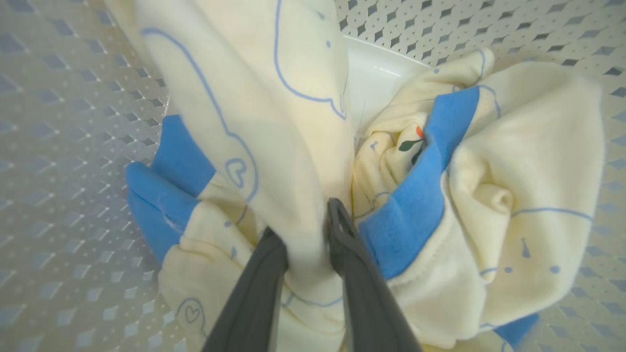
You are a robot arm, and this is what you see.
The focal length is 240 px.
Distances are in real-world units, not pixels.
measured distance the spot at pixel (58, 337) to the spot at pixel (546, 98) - 22.7 centimeters
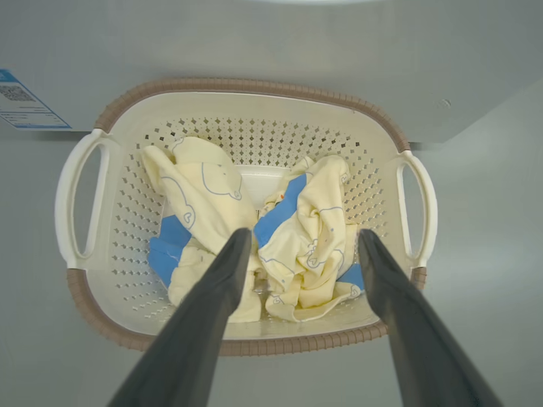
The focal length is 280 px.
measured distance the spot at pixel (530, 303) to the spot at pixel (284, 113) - 46.4 centimeters
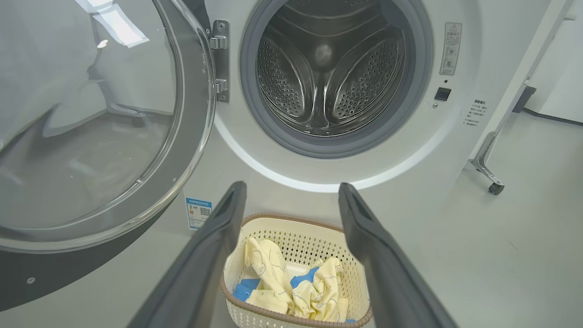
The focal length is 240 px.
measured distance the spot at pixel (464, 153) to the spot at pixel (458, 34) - 21.6 centimeters
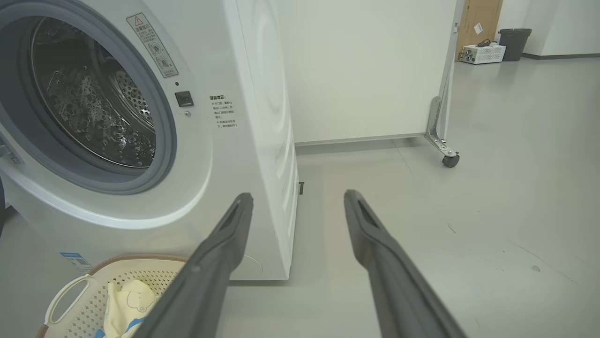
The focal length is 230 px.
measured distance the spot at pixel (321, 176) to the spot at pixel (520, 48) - 288.3 centimeters
